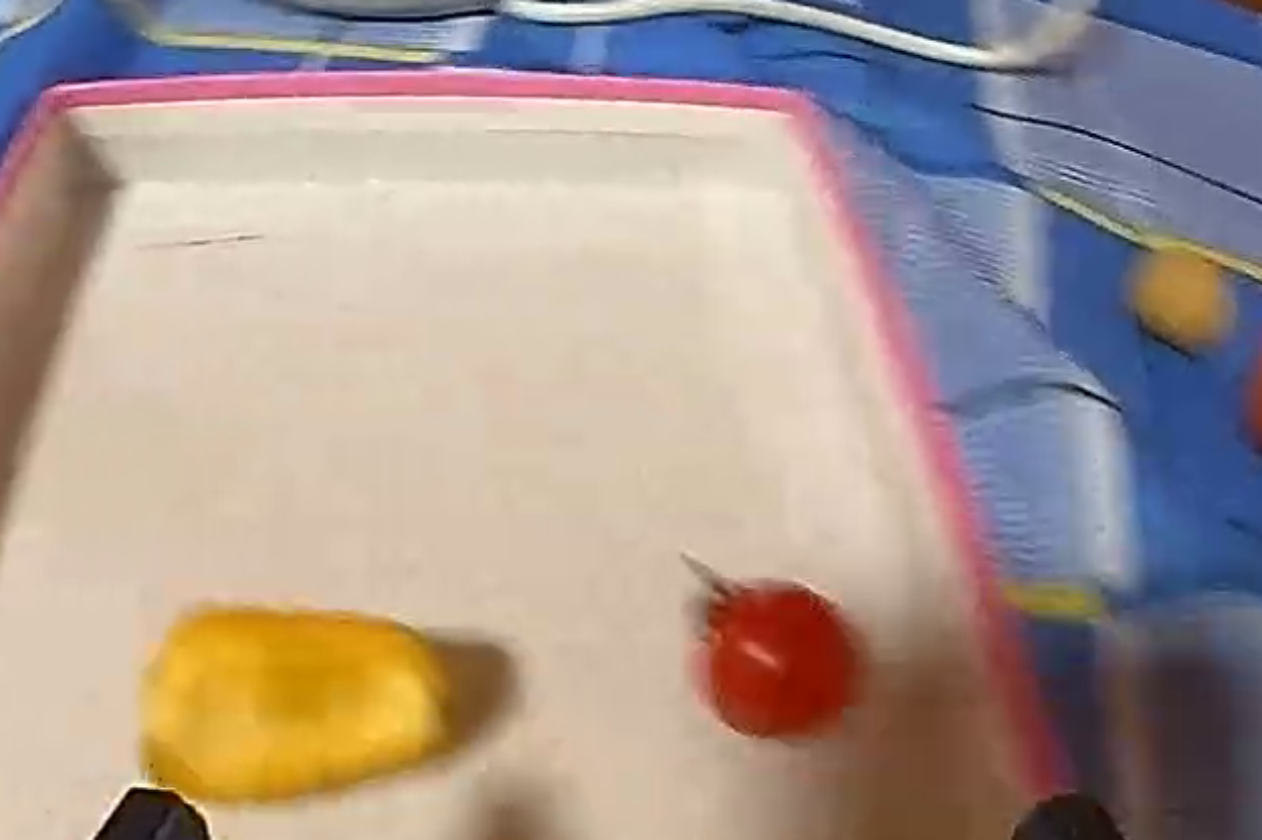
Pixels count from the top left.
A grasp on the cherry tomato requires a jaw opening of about 27 millimetres.
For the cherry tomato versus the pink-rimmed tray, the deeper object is the pink-rimmed tray.
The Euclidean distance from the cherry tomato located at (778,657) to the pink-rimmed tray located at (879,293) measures 92 millimetres.
